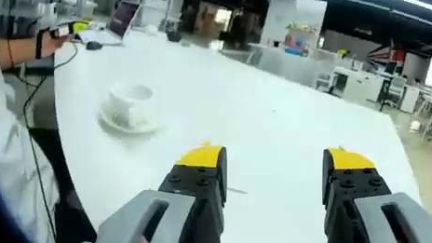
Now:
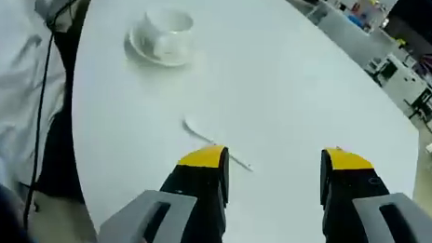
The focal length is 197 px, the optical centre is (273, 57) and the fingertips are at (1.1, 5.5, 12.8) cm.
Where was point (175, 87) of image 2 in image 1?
[155, 148]
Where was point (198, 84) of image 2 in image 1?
[175, 141]
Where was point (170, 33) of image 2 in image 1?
[138, 103]
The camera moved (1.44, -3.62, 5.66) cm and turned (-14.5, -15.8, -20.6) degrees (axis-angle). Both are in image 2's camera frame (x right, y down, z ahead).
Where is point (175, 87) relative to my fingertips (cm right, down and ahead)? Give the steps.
In image 1: (155, 148)
Lens distortion: too large to triangulate
Depth ≈ 30.8 cm
Right of the camera ≈ -17.0 cm
Down from the camera ≈ 5.1 cm
From the fingertips = (right, down, depth) − fingertips = (-17.0, 5.1, 30.8) − (1.1, 5.5, 12.8) = (-18.1, -0.4, 18.0) cm
Between the fingers? no
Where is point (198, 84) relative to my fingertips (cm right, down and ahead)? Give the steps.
In image 1: (175, 141)
Lens distortion: too large to triangulate
Depth ≈ 34.6 cm
Right of the camera ≈ -14.0 cm
Down from the camera ≈ 5.0 cm
From the fingertips = (right, down, depth) − fingertips = (-14.0, 5.0, 34.6) − (1.1, 5.5, 12.8) = (-15.1, -0.5, 21.8) cm
Between the fingers? no
